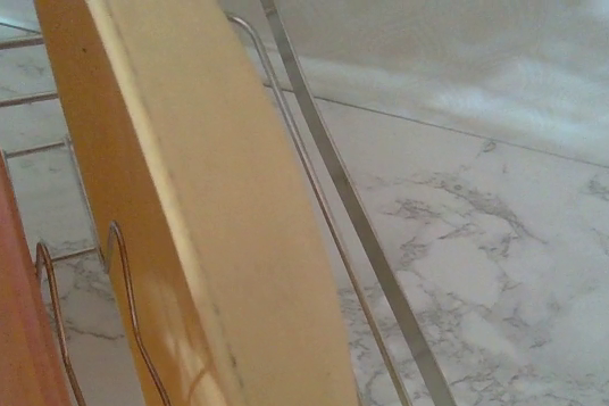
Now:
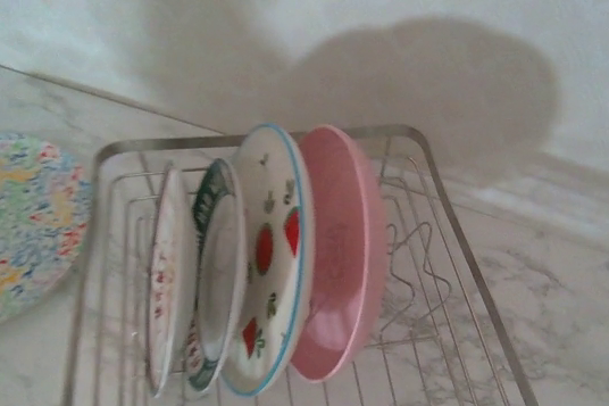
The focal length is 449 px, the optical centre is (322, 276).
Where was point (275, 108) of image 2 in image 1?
out of view
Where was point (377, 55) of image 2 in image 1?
out of view
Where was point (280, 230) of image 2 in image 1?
out of view
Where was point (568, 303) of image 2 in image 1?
[541, 263]
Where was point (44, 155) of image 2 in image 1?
out of view
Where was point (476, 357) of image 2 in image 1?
[405, 397]
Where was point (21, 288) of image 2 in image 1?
out of view
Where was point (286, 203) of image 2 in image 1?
out of view
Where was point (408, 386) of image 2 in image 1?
out of view
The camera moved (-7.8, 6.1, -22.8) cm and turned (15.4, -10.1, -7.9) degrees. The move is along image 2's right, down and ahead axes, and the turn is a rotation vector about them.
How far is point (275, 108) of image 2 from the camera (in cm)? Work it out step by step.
Match in image 1: out of view, so can't triangulate
Depth: about 50.2 cm
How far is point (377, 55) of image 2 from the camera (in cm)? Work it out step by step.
Match in image 1: out of view, so can't triangulate
Depth: about 41.0 cm
